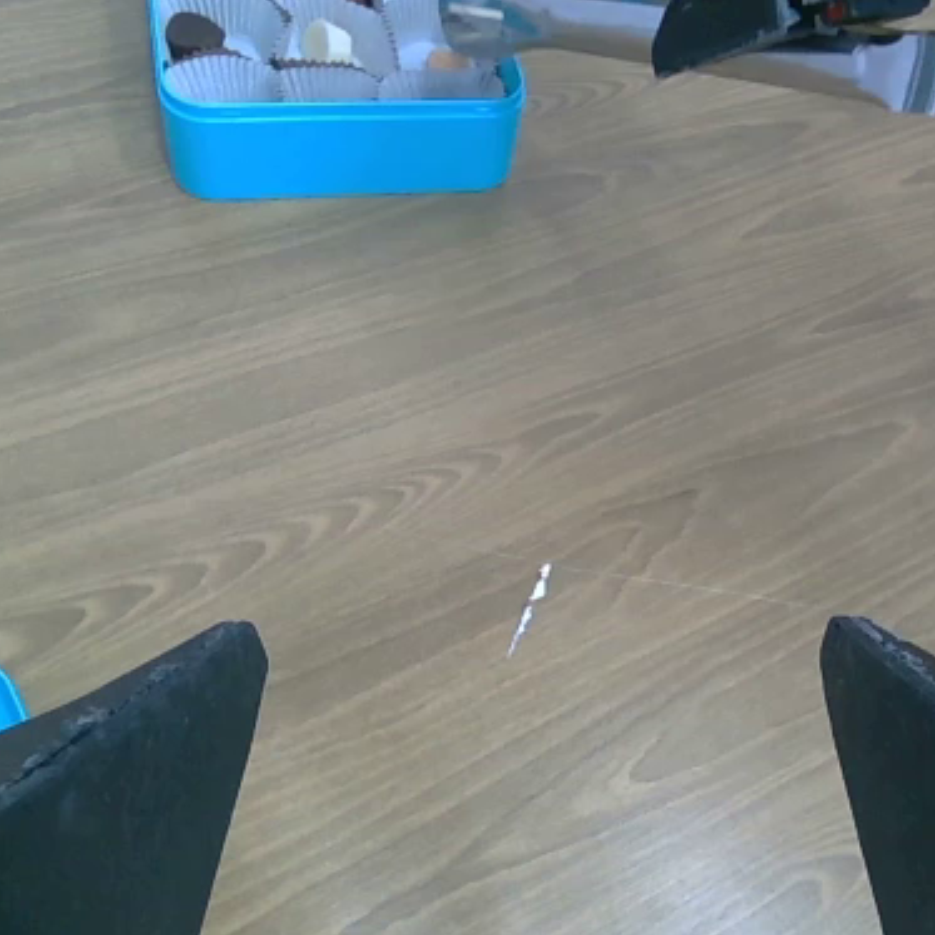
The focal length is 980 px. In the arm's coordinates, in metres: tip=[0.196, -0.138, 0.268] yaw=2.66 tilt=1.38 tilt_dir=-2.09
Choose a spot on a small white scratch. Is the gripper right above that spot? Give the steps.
Small white scratch: at (537, 592)
Spot straight below the gripper: (418, 892)
Error right in the image ≈ 0.047 m
Error up in the image ≈ 0.131 m
Image right, in the arm's axes = (cos(yaw), sin(yaw)) = (cos(2.66), sin(2.66)) = (-0.886, 0.463)
Image up, in the arm's axes = (-sin(yaw), cos(yaw)) = (-0.463, -0.886)
Move = error right × image right + error up × image up = 0.047 × (-0.886, 0.463) + 0.131 × (-0.463, -0.886) = (-0.102, -0.094) m
New position = tip + move = (0.196, -0.138) + (-0.102, -0.094) = (0.094, -0.232) m
Distance to move = √((-0.102)² + (-0.094)²) = 0.139 m
Lined up (within 0.02 m)? 0.139 ≥ 0.02, so no
